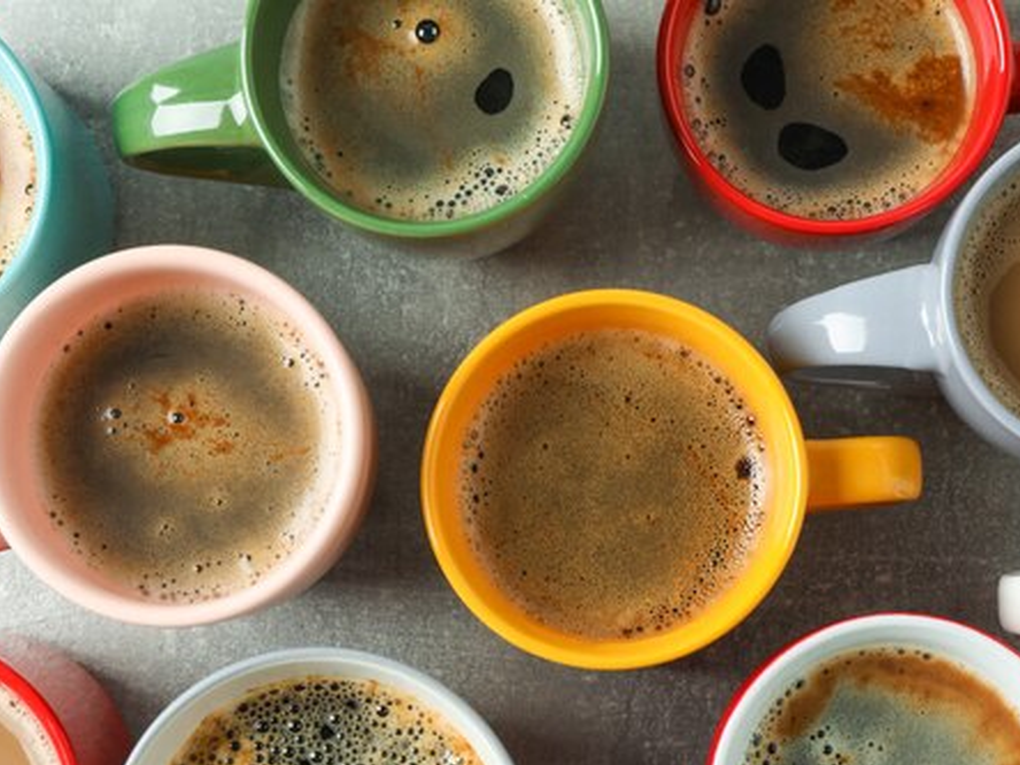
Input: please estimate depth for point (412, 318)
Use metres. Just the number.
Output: 0.57
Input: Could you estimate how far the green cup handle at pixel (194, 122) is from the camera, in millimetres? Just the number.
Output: 507
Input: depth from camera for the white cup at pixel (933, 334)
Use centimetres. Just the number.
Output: 52
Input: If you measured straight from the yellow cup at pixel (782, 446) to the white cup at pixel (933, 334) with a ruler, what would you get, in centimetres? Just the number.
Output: 4
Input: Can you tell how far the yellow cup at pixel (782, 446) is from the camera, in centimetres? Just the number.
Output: 53
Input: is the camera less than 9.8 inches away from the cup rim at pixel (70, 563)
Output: No.
